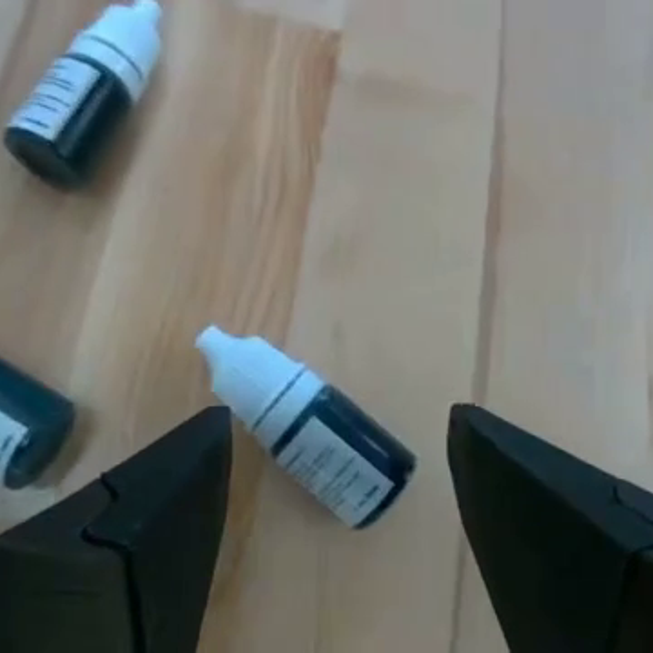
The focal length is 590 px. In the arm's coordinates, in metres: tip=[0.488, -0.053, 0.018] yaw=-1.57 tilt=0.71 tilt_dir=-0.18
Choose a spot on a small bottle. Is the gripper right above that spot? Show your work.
Small bottle: pixel (320, 436)
Where the gripper would land: (344, 435)
Error right in the picture: about -0.005 m
Error up in the picture: about 0.000 m
Picture right, in the arm's axes = (cos(yaw), sin(yaw)) = (cos(-1.57), sin(-1.57)) = (0.001, -1.000)
Picture up, in the arm's axes = (-sin(yaw), cos(yaw)) = (1.000, 0.001)
Move = error right * picture right + error up * picture up = -0.005 * (0.001, -1.000) + 0.000 * (1.000, 0.001) = (0.000, 0.005) m
Target = tip + move = (0.488, -0.053) + (0.000, 0.005) = (0.488, -0.048) m
Distance to move = sqrt(0.000^2 + 0.005^2) = 0.005 m
Lined up (within 0.02 m)? 0.005 < 0.02, so yes
